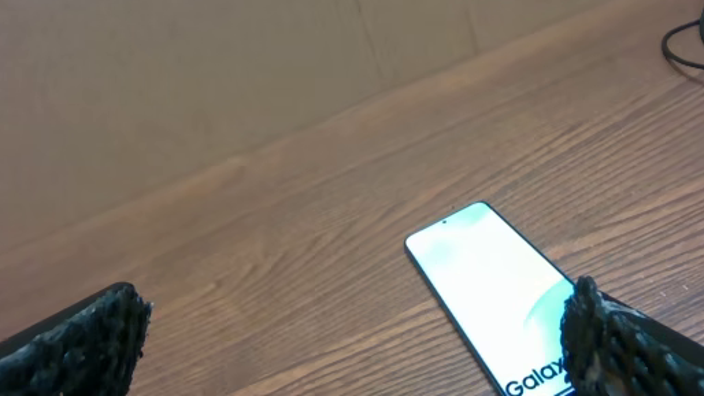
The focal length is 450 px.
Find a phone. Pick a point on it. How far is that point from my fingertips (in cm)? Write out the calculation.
Where the fingertips would meet: at (355, 308), depth ≈ 9.5 cm
Phone: at (497, 284), depth ≈ 28.8 cm
Forward = object depth − fingertip depth = 28.8 − 9.5 = 19.3 cm
Right of the fingertips ≈ 9.0 cm
Down from the fingertips ≈ 5.3 cm
Total distance = √(forward² + right² + down²) = √(19.3² + 9.0² + 5.3²) = 21.9 cm
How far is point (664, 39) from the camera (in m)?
0.50
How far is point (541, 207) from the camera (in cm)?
34.4
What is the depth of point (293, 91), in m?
0.61
